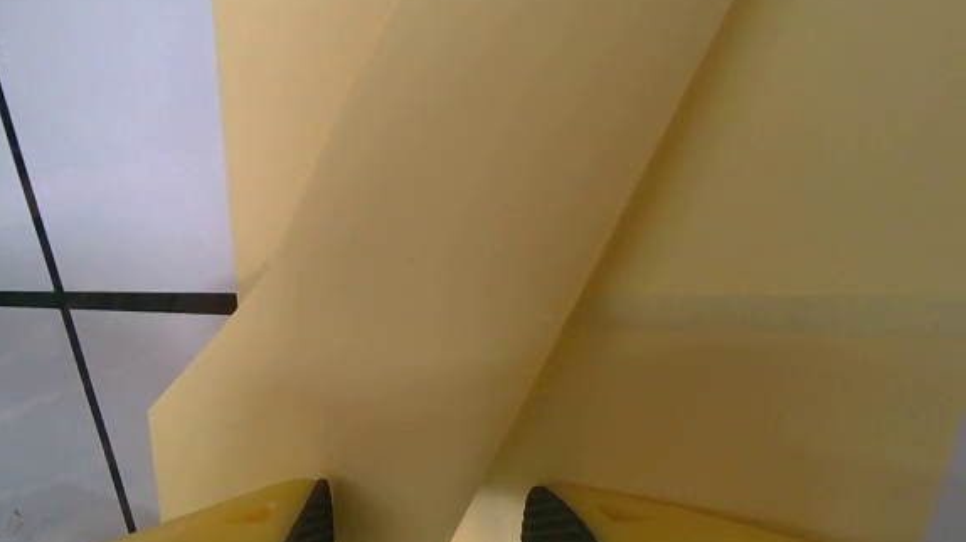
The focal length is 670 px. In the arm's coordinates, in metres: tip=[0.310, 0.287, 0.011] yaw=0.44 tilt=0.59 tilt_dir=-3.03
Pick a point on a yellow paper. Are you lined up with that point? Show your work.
Yellow paper: pixel (492, 140)
Where the gripper would land: (456, 494)
Error right in the image ≈ 0.006 m
Error up in the image ≈ 0.051 m
Image right, in the arm's axes = (cos(yaw), sin(yaw)) = (cos(0.44), sin(0.44)) = (0.905, 0.426)
Image up, in the arm's axes = (-sin(yaw), cos(yaw)) = (-0.426, 0.905)
Move = error right × image right + error up × image up = 0.006 × (0.905, 0.426) + 0.051 × (-0.426, 0.905) = (-0.016, 0.049) m
New position = tip + move = (0.310, 0.287) + (-0.016, 0.049) = (0.294, 0.336) m
Length of the move = √((-0.016)² + 0.049²) = 0.052 m
Lined up (within 0.02 m)? 0.052 ≥ 0.02, so no
